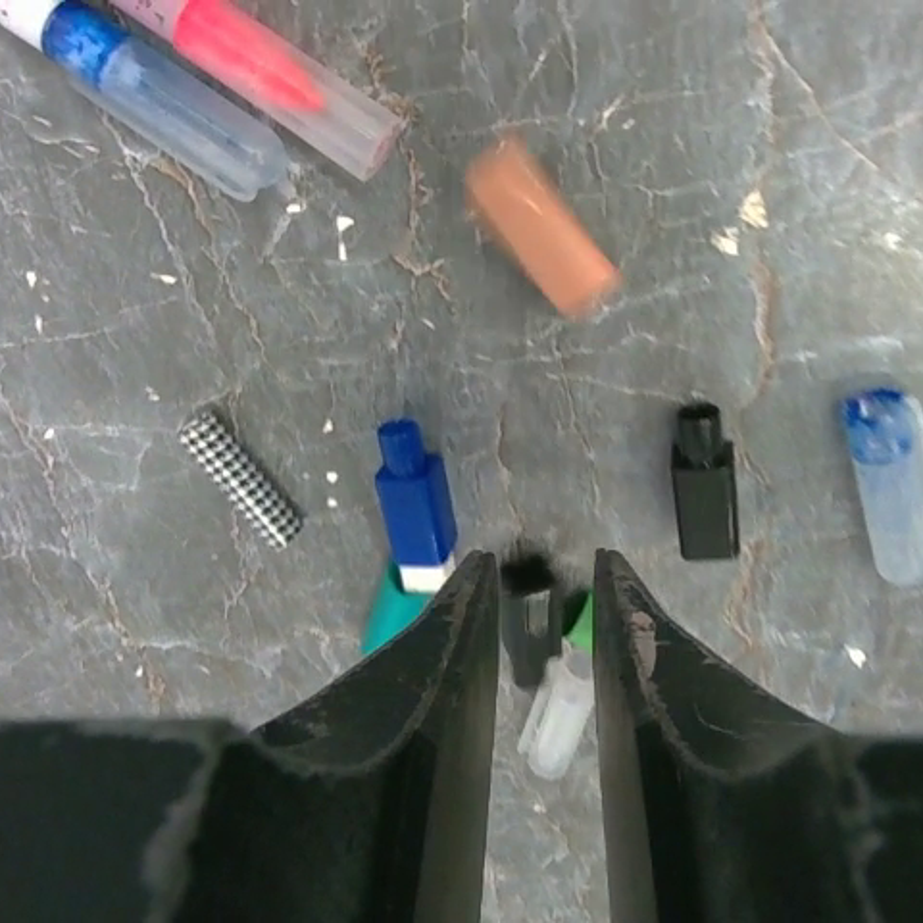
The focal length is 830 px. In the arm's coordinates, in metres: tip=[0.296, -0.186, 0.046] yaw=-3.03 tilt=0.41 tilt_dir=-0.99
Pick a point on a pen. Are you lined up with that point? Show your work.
Pen: pixel (131, 81)
Spot straight below the gripper: (580, 460)
Gap right in the image ≈ -0.078 m
Gap up in the image ≈ 0.076 m
Image right, in the arm's axes = (cos(yaw), sin(yaw)) = (cos(-3.03), sin(-3.03)) = (-0.994, -0.111)
Image up, in the arm's axes = (-sin(yaw), cos(yaw)) = (0.111, -0.994)
Move = gap right × image right + gap up × image up = -0.078 × (-0.994, -0.111) + 0.076 × (0.111, -0.994) = (0.086, -0.067) m
New position = tip + move = (0.296, -0.186) + (0.086, -0.067) = (0.382, -0.253) m
Length of the move = √(0.086² + (-0.067)²) = 0.109 m
Lined up (within 0.02 m)? 0.109 ≥ 0.02, so no
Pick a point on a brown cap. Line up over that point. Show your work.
Brown cap: pixel (522, 210)
Spot straight below the gripper: (580, 460)
Gap right in the image ≈ -0.009 m
Gap up in the image ≈ 0.055 m
Image right, in the arm's axes = (cos(yaw), sin(yaw)) = (cos(-3.03), sin(-3.03)) = (-0.994, -0.111)
Image up, in the arm's axes = (-sin(yaw), cos(yaw)) = (0.111, -0.994)
Move = gap right × image right + gap up × image up = -0.009 × (-0.994, -0.111) + 0.055 × (0.111, -0.994) = (0.015, -0.054) m
New position = tip + move = (0.296, -0.186) + (0.015, -0.054) = (0.311, -0.240) m
Length of the move = √(0.015² + (-0.054)²) = 0.056 m
Lined up already (within 0.02 m)? 0.056 ≥ 0.02, so no
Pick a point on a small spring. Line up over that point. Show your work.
Small spring: pixel (216, 450)
Spot straight below the gripper: (580, 460)
Gap right in the image ≈ -0.081 m
Gap up in the image ≈ 0.000 m
Image right, in the arm's axes = (cos(yaw), sin(yaw)) = (cos(-3.03), sin(-3.03)) = (-0.994, -0.111)
Image up, in the arm's axes = (-sin(yaw), cos(yaw)) = (0.111, -0.994)
Move = gap right × image right + gap up × image up = -0.081 × (-0.994, -0.111) + 0.000 × (0.111, -0.994) = (0.081, 0.009) m
New position = tip + move = (0.296, -0.186) + (0.081, 0.009) = (0.377, -0.177) m
Length of the move = √(0.081² + 0.009²) = 0.081 m
Lined up already (within 0.02 m)? 0.081 ≥ 0.02, so no
